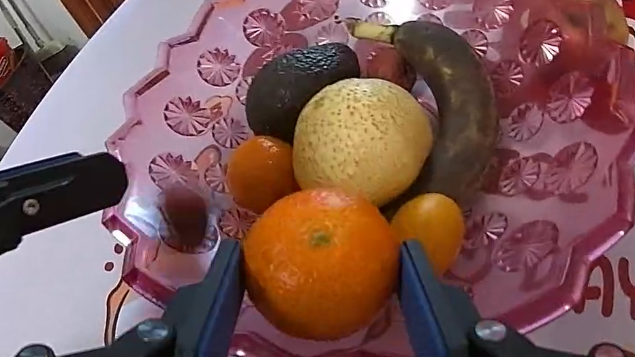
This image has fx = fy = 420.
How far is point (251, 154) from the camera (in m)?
0.204
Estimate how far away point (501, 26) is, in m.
0.231
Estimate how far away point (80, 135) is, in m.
0.355
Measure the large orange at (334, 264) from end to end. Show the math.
Physical span ≈ 4.2 cm
Edge pixels: (244, 264), (398, 264)
Apparent span = 398 - 244 = 154 px
